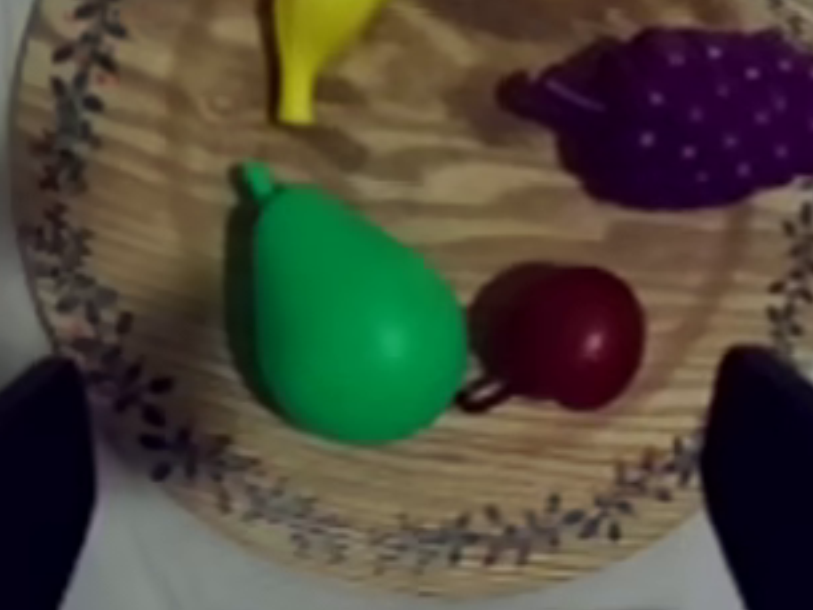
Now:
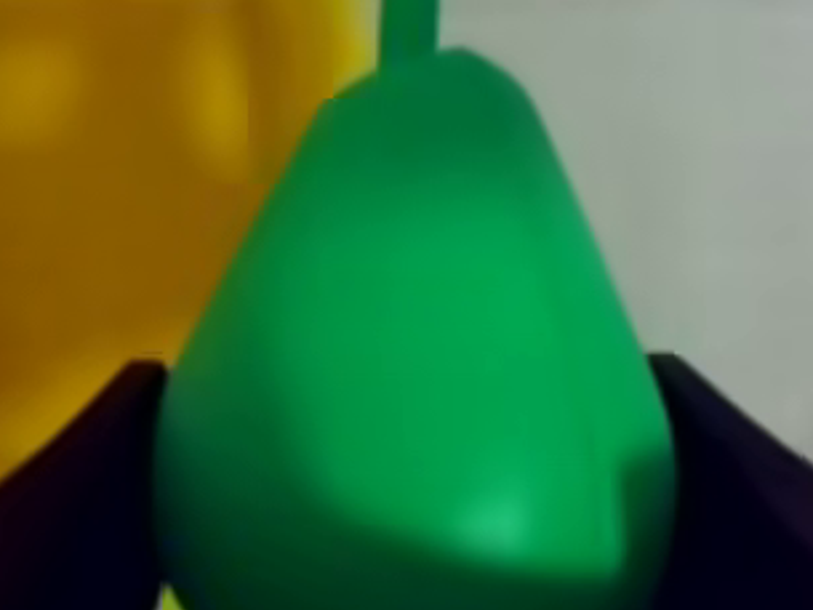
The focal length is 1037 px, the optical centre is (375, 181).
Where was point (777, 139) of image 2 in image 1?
out of view
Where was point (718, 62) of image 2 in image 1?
out of view
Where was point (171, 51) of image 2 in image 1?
out of view
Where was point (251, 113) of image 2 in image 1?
out of view
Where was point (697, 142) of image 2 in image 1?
out of view
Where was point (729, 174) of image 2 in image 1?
out of view
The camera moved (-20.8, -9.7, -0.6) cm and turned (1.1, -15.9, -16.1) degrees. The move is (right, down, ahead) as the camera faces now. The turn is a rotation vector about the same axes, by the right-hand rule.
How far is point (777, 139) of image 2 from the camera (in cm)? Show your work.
Same point in image 1: out of view, so can't triangulate
Estimated depth ≈ 37.3 cm
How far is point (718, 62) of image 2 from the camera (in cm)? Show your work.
Same point in image 1: out of view, so can't triangulate
Estimated depth ≈ 37.5 cm
